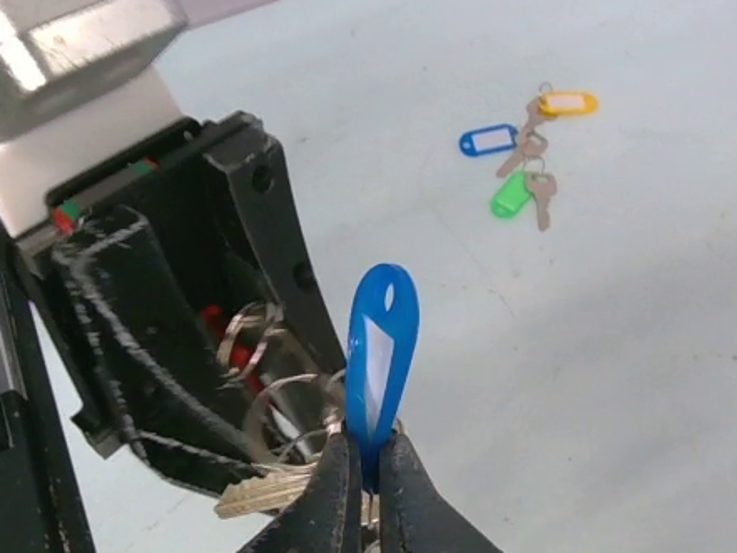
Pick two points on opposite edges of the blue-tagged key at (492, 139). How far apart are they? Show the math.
Actual span ≈ 4.6 cm
Edge pixels: (459, 145), (515, 135)
Apparent span = √((515 - 459)² + (145 - 135)²) = 57 px
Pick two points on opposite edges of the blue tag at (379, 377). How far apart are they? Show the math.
Actual span ≈ 1.1 cm
Edge pixels: (346, 373), (405, 381)
Apparent span = √((405 - 346)² + (381 - 373)²) = 60 px
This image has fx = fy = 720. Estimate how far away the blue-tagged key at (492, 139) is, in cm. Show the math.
Distance = focal length · actual span / apparent span = 720 · 4.6 / 57 = 58.1 cm
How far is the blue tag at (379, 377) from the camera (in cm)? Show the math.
Distance = focal length · actual span / apparent span = 720 · 1.1 / 60 = 13.2 cm
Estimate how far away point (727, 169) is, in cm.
55.3
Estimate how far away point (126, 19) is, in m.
0.151
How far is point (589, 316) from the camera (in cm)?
49.9
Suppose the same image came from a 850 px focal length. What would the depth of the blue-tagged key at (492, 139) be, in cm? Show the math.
Distance = focal length · actual span / apparent span = 850 · 4.6 / 57 = 68.6 cm
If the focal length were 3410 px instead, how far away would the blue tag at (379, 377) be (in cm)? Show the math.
Distance = focal length · actual span / apparent span = 3410 · 1.1 / 60 = 62.5 cm
